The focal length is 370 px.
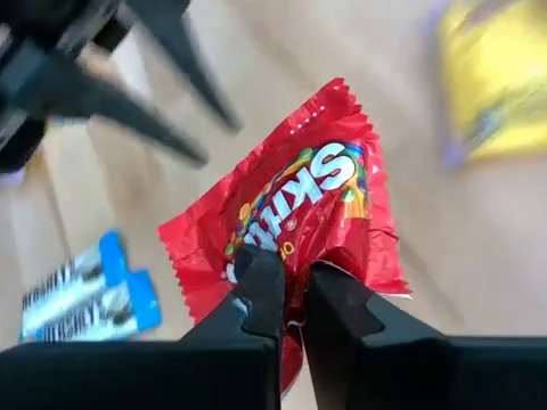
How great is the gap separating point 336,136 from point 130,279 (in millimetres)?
157

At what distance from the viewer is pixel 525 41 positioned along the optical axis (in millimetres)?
151

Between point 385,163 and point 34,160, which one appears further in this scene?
point 34,160

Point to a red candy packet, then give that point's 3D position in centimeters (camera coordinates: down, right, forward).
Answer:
[296,222], at (0.5, 0.6, 10.1)

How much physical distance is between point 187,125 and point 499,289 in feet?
0.617

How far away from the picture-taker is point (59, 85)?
0.148 meters

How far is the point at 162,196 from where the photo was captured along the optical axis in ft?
0.747

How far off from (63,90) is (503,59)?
0.593 ft

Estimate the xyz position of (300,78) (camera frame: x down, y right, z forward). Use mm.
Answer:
(-72, 15, 212)

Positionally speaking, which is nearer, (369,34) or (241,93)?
(369,34)

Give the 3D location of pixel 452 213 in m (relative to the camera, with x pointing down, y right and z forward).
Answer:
(0.004, 0.077, 0.163)

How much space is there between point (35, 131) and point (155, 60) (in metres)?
0.103

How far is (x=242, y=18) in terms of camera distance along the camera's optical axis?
0.242 meters

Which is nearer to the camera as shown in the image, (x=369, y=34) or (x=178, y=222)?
(x=178, y=222)

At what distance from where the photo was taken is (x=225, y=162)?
0.216 m

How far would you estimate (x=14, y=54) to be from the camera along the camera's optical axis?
0.146m

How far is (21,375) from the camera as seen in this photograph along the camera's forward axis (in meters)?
0.033

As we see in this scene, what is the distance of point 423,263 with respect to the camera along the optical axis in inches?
6.38
